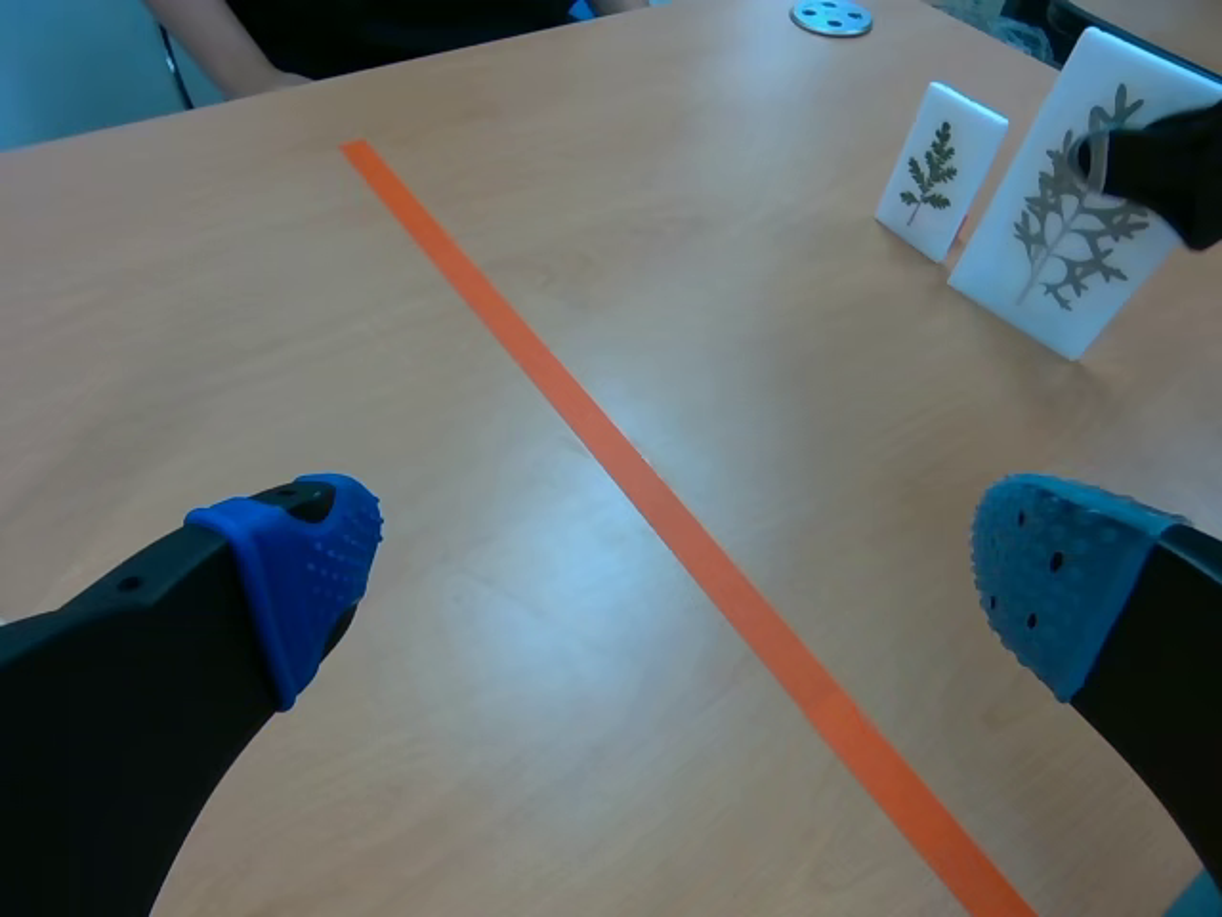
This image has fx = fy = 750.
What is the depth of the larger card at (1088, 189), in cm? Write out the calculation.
Physical size ~ 9.1 cm
Edge pixels: (1018, 151), (1181, 239)
Apparent size = sqrt((1181 - 1018)**2 + (239 - 151)**2) = 185 px
Distance from the camera = focal length * physical size / apparent size = 750 * 9.1 / 185 = 36.9 cm
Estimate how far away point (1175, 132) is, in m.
0.33
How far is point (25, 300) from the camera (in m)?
0.40
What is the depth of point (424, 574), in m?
0.32
